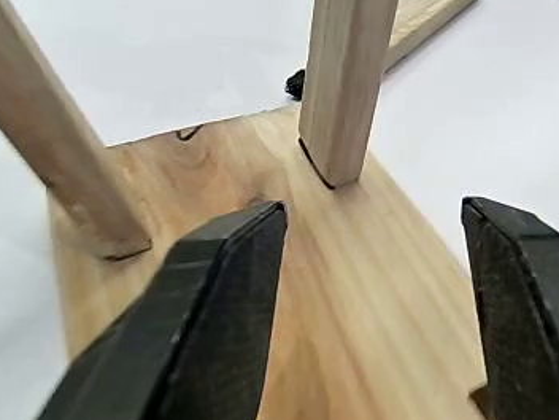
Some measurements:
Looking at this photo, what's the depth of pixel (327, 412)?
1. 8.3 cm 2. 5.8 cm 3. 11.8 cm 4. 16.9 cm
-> 4.
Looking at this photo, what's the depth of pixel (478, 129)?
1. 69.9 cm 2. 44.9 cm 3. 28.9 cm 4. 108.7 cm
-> 3.
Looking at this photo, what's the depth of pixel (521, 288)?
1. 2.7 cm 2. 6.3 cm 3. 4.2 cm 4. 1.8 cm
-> 2.
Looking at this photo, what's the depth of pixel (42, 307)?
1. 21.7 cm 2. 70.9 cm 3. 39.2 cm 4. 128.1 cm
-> 1.
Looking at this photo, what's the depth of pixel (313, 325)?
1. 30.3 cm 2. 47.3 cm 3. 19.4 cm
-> 3.
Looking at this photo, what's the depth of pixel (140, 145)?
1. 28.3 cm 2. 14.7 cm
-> 1.
